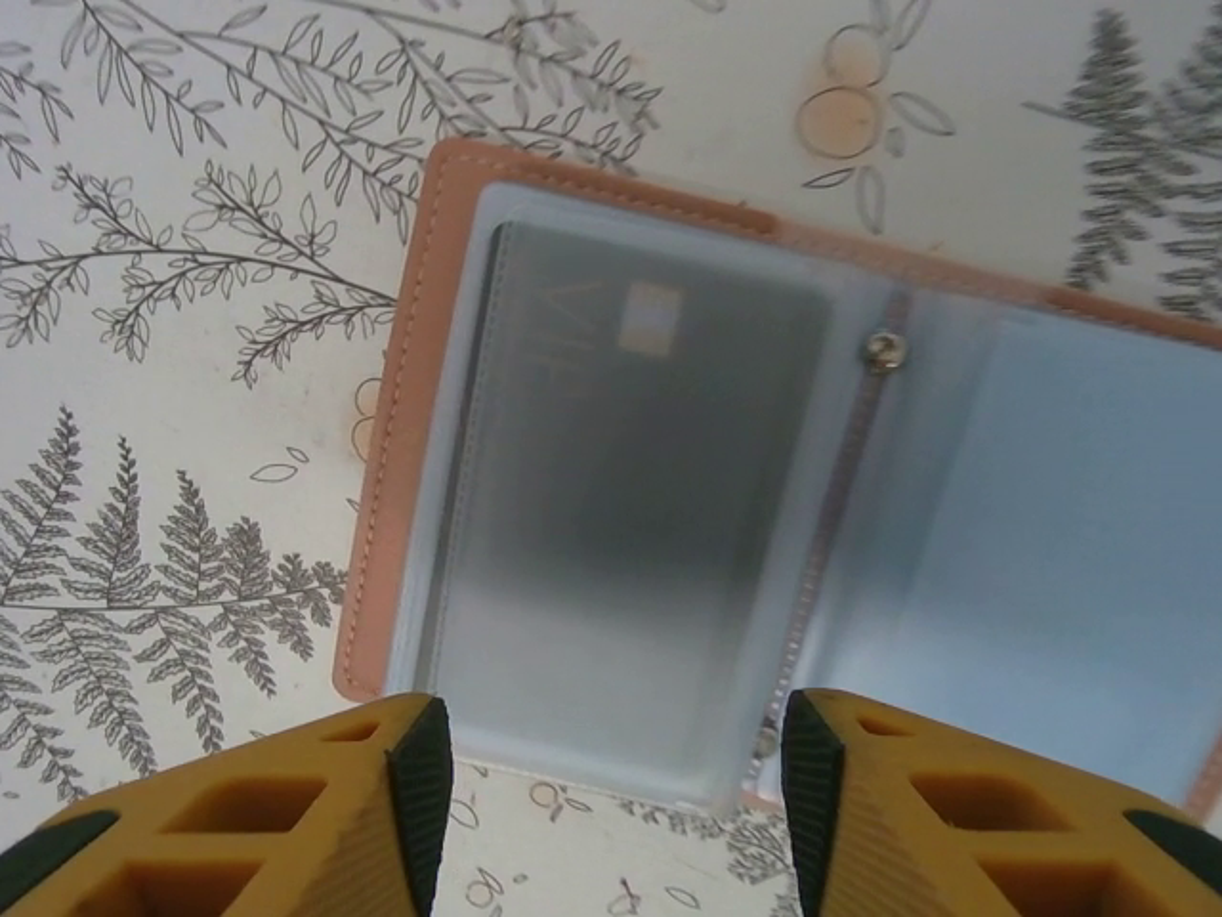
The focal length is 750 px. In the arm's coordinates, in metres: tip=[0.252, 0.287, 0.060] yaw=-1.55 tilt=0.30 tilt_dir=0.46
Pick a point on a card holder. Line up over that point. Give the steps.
Card holder: pixel (802, 497)
Spot straight below the gripper: (648, 599)
Offset right in the image ~ 0.026 m
Offset up in the image ~ 0.019 m
Image right, in the arm's axes = (cos(yaw), sin(yaw)) = (cos(-1.55), sin(-1.55)) = (0.021, -1.000)
Image up, in the arm's axes = (-sin(yaw), cos(yaw)) = (1.000, 0.021)
Move = offset right * image right + offset up * image up = 0.026 * (0.021, -1.000) + 0.019 * (1.000, 0.021) = (0.020, -0.026) m
Goal = tip + move = (0.252, 0.287) + (0.020, -0.026) = (0.272, 0.261) m
Distance to move = sqrt(0.020**2 + (-0.026)**2) = 0.033 m
Lined up already (within 0.02 m)? 0.033 >= 0.02, so no
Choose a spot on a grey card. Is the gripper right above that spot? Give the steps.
Grey card: pixel (642, 478)
Spot straight below the gripper: (648, 599)
Offset right in the image ~ -0.001 m
Offset up in the image ~ 0.024 m
Image right, in the arm's axes = (cos(yaw), sin(yaw)) = (cos(-1.55), sin(-1.55)) = (0.021, -1.000)
Image up, in the arm's axes = (-sin(yaw), cos(yaw)) = (1.000, 0.021)
Move = offset right * image right + offset up * image up = -0.001 * (0.021, -1.000) + 0.024 * (1.000, 0.021) = (0.024, 0.002) m
Goal = tip + move = (0.252, 0.287) + (0.024, 0.002) = (0.276, 0.289) m
Distance to move = sqrt(0.024**2 + 0.002**2) = 0.024 m
Lined up (within 0.02 m)? 0.024 >= 0.02, so no
